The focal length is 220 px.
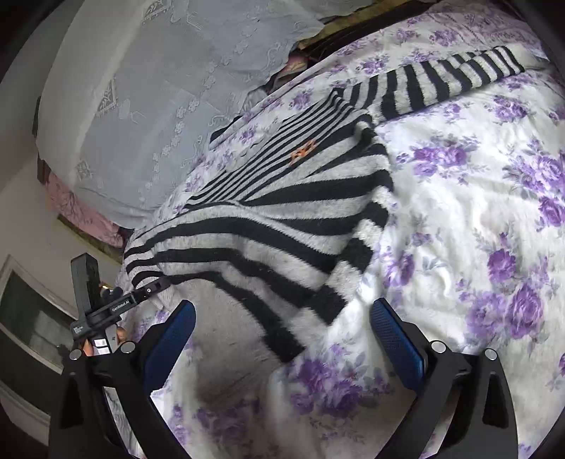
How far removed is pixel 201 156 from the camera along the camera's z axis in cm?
51.2

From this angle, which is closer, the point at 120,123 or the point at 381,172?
the point at 381,172

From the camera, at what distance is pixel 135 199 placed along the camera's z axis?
91.0 centimetres

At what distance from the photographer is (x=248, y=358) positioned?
0.12 metres

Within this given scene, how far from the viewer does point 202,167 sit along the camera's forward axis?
1.490ft

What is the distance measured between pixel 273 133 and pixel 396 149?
20.1cm

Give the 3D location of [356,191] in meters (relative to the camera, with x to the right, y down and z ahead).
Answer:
(0.045, -0.031, 0.128)

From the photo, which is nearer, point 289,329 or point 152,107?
point 289,329

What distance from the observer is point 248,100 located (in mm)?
431

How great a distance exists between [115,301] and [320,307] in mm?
258

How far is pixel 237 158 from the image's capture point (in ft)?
1.08

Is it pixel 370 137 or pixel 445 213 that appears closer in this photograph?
pixel 445 213

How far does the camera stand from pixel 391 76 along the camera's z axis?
7.10 inches

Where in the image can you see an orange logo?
(302, 151)

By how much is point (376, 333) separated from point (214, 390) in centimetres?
11.4

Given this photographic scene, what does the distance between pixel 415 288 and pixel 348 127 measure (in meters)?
0.15

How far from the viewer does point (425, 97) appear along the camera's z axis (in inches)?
5.30

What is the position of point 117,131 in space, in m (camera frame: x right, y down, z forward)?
(-0.692, -0.454, 0.615)
